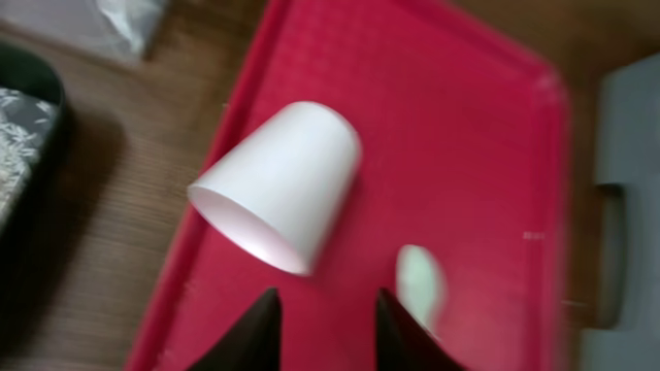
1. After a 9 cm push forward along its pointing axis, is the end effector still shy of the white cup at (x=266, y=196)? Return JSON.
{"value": false}
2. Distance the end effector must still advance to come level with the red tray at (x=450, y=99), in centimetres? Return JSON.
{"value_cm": 24}
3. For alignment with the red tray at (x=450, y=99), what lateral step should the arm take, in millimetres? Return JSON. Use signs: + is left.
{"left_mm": -110}
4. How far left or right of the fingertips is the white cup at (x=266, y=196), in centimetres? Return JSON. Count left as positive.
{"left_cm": 3}
